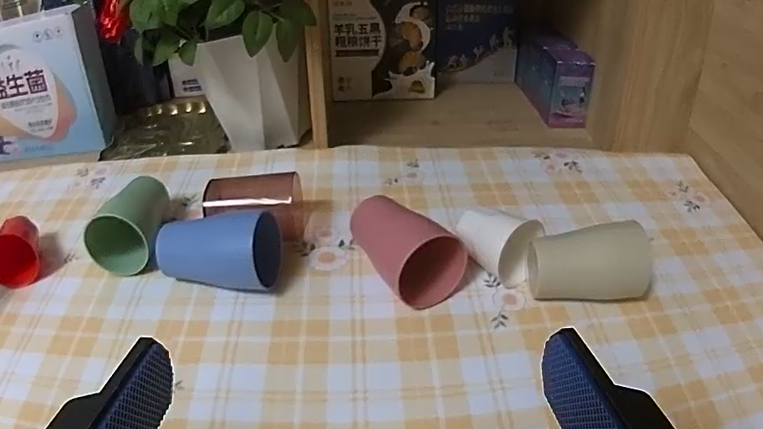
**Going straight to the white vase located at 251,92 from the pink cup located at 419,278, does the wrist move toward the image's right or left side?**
Left

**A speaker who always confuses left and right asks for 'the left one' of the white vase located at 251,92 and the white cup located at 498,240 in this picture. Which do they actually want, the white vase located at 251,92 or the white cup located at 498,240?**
The white cup

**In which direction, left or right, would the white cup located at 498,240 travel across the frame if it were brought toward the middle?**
Left

